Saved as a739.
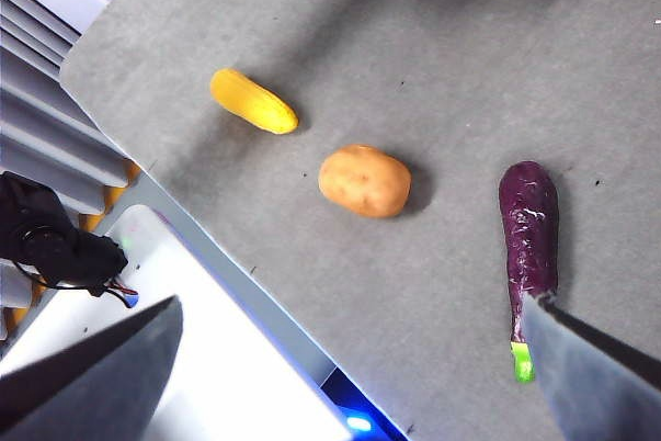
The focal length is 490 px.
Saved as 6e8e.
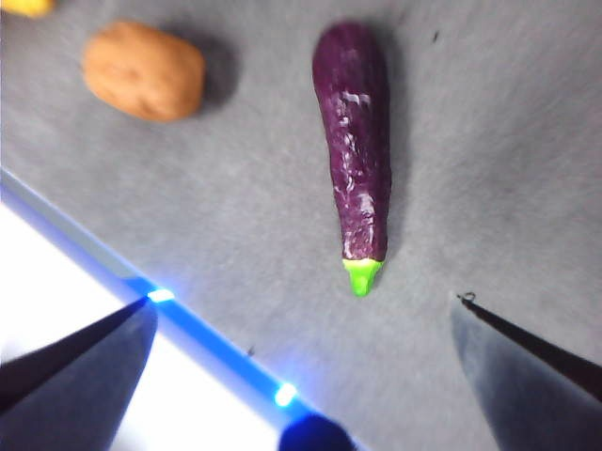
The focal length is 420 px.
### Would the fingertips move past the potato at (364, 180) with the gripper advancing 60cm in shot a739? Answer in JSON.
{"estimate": true}

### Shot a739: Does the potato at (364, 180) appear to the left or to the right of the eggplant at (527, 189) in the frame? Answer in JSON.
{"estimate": "left"}

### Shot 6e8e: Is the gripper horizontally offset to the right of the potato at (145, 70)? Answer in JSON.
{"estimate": true}

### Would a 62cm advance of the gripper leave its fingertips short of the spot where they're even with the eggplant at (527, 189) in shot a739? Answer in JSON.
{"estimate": false}

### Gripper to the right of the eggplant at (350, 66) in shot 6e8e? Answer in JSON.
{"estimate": false}

